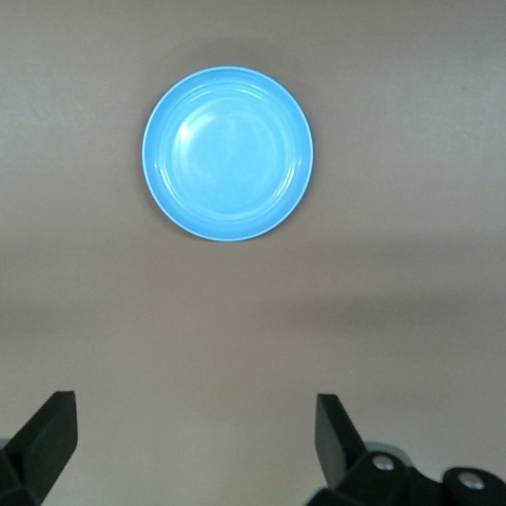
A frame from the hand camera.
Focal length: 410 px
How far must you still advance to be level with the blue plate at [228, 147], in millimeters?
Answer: I'd say 343 mm.
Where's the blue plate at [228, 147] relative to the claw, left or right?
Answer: From what I can see, right.
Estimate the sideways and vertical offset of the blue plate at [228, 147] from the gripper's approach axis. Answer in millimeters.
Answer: Move the gripper 15 mm to the right and 150 mm up.
